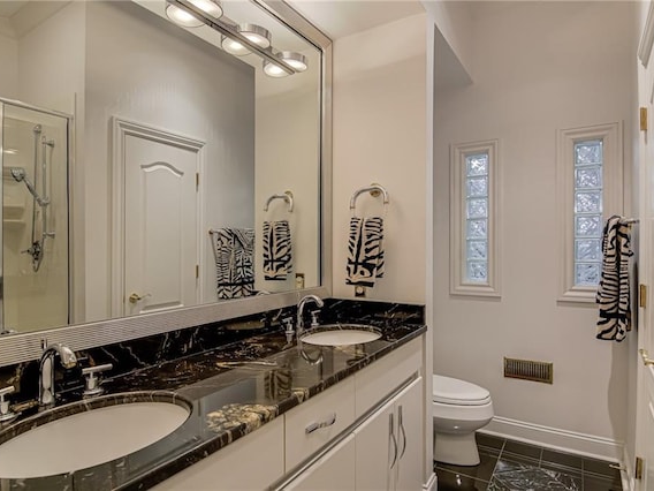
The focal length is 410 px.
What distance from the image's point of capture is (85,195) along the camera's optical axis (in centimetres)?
123

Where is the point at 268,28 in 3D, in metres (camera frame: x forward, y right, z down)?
(2.01, -0.29, -1.08)

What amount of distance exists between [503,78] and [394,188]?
4.36 ft

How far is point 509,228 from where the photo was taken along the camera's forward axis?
278 cm

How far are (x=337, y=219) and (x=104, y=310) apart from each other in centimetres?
139

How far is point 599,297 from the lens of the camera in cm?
221

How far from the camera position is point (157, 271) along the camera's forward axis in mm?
1464

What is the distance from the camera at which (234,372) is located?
127 centimetres

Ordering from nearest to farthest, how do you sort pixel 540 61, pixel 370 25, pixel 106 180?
pixel 106 180 < pixel 370 25 < pixel 540 61

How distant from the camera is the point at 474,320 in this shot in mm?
2896

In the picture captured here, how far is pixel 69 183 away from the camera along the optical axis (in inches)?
46.5

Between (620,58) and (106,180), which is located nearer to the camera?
(106,180)

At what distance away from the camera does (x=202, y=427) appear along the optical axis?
0.88 meters

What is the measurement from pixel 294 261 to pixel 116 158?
1084 millimetres

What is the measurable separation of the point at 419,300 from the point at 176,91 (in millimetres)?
1478

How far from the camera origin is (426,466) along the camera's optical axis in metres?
2.11

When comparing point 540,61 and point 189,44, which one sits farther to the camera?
point 540,61

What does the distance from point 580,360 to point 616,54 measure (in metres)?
1.86

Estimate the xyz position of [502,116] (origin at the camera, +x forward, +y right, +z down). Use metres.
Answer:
(2.79, 1.19, -0.87)

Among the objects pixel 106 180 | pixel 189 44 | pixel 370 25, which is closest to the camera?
pixel 106 180

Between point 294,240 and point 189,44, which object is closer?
point 189,44

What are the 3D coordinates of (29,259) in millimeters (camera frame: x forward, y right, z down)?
(1097, -826, 40)

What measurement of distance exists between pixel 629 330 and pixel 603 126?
3.98ft
